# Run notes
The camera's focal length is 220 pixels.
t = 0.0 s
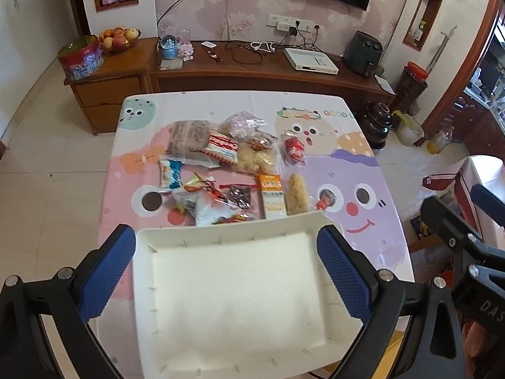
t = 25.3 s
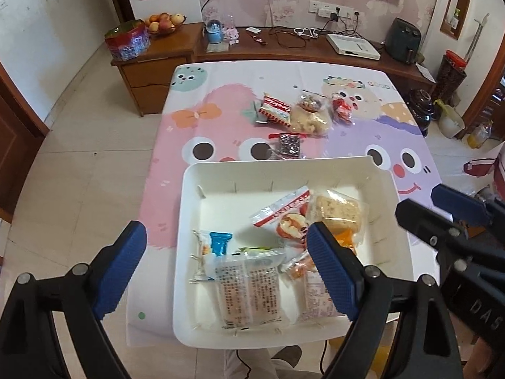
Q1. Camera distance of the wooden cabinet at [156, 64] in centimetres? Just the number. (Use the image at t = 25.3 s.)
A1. 108.9

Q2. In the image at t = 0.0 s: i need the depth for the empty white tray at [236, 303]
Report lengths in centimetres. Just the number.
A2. 31.1

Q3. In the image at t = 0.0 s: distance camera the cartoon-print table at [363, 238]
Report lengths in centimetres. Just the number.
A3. 37.9

